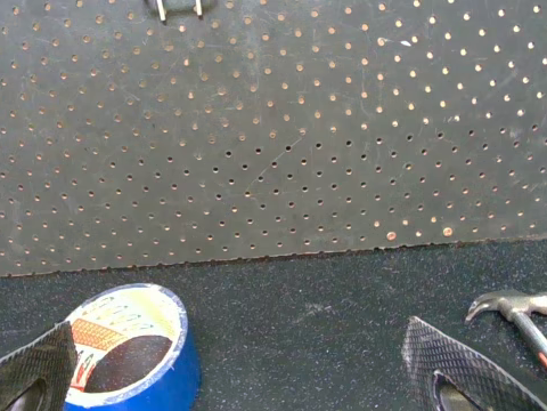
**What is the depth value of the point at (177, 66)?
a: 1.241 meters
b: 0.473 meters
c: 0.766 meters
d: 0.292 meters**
d

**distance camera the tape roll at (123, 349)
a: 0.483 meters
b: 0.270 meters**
b

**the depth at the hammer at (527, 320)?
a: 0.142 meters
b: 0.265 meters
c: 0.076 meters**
b

